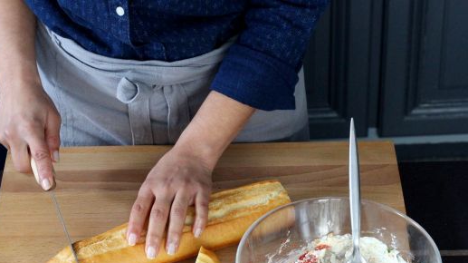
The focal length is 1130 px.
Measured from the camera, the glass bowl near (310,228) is 4.2 ft away.
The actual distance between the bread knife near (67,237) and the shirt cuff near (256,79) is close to 1.0 ft.
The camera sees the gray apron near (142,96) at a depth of 4.8 ft.
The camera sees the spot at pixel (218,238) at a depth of 4.3 ft.
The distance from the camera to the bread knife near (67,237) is 4.4 ft.
